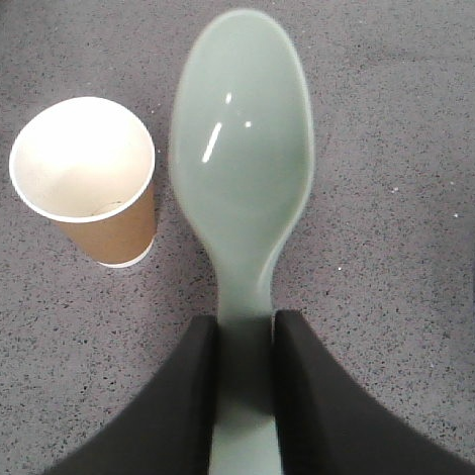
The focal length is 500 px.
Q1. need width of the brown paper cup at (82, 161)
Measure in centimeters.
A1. 10 cm.

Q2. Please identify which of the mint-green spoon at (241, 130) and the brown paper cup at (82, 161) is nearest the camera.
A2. The mint-green spoon.

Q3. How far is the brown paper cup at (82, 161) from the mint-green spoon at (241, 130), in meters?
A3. 0.27 m.

